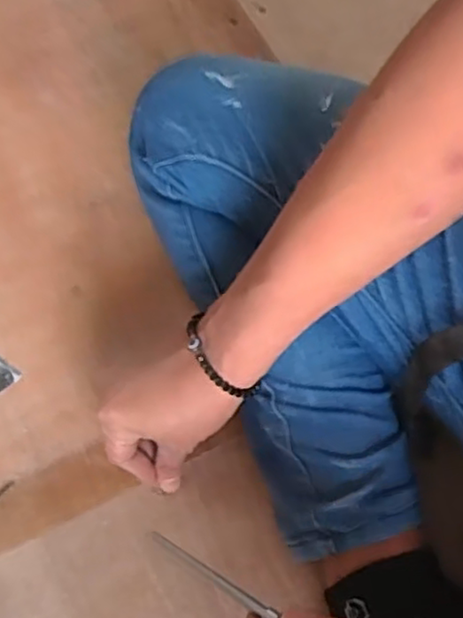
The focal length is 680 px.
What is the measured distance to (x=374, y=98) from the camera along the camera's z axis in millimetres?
342

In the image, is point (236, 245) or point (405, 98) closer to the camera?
point (405, 98)

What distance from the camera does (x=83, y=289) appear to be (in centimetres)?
59.6

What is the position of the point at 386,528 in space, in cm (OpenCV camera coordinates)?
(10.3, 14.6, 43.1)

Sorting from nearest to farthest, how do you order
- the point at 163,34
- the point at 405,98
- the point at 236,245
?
the point at 405,98, the point at 236,245, the point at 163,34

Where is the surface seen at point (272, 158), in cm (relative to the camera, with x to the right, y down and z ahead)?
(2.6, -9.2, 45.2)

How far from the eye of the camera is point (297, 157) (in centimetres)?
45.1

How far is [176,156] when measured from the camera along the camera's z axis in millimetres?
480

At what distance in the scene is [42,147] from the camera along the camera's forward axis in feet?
2.18

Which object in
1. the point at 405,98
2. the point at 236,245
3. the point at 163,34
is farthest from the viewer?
the point at 163,34

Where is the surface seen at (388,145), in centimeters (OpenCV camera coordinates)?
(7.4, -7.5, 33.8)

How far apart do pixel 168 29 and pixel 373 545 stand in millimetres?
551

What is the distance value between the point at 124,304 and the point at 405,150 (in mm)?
319

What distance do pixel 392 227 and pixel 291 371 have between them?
135mm

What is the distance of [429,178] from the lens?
13.30 inches

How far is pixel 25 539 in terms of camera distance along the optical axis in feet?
1.62

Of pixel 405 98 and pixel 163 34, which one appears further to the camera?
pixel 163 34

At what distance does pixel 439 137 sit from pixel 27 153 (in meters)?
0.45

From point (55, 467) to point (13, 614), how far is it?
0.12 metres

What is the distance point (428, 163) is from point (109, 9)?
524 millimetres

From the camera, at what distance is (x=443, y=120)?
32.2cm

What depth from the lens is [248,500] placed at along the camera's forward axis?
1.676 ft
